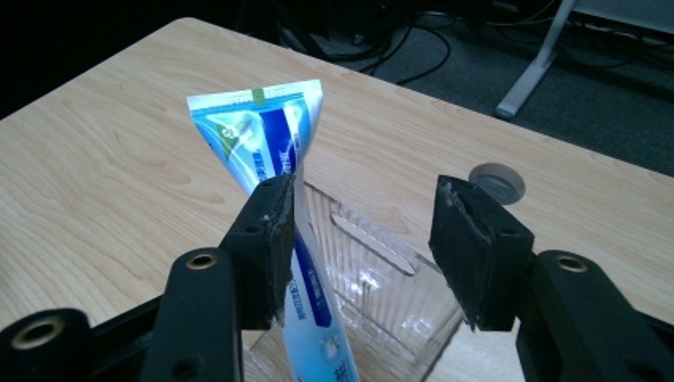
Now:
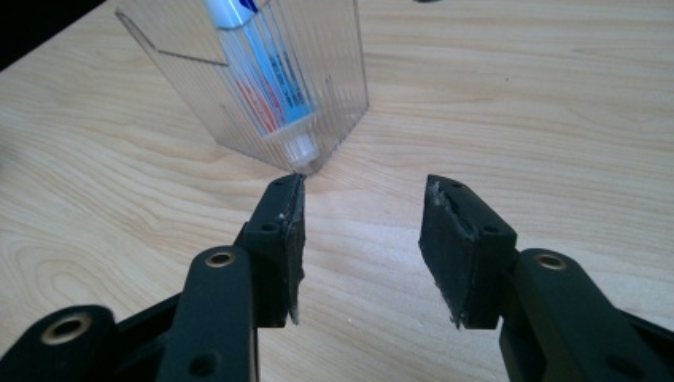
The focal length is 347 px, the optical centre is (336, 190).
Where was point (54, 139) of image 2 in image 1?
[54, 268]
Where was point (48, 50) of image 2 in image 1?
[58, 105]
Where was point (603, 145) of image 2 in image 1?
out of view
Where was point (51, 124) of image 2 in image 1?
[53, 241]
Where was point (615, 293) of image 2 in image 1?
out of view
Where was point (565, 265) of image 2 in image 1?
on the gripper
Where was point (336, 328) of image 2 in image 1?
out of view
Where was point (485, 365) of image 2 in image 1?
out of view
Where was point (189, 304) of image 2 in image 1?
on the gripper
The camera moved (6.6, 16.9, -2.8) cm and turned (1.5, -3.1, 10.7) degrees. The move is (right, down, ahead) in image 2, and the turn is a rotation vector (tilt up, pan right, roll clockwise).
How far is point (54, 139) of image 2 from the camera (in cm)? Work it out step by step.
Match in image 1: (54, 268)
Lens distortion: small
Without the rotation = (54, 268) rotated by (-1.5, 3.1, -10.7) degrees = (101, 322)
Disparity in y = 322 - 139 = 183 px
Pixels from centre = 322 - 190 = 132 px
Depth = (focal length × move down - pixels from centre × move ahead) / disparity = (347 × 16.9 - 132 × (-2.8)) / 183 = (5864.3 - (-369.6)) / 183 = 6233.9 / 183 = 34.1 cm
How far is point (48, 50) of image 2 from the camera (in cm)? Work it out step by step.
Match in image 1: (58, 105)
Lens distortion: small
Without the rotation = (58, 105) rotated by (-1.5, 3.1, -10.7) degrees = (79, 167)
Disparity in y = 167 - 50 = 117 px
Pixels from centre = 167 - 190 = -23 px
Depth = (focal length × move down - pixels from centre × move ahead) / disparity = (347 × 16.9 - (-23) × (-2.8)) / 117 = (5864.3 - 64.4) / 117 = 5799.9 / 117 = 49.6 cm
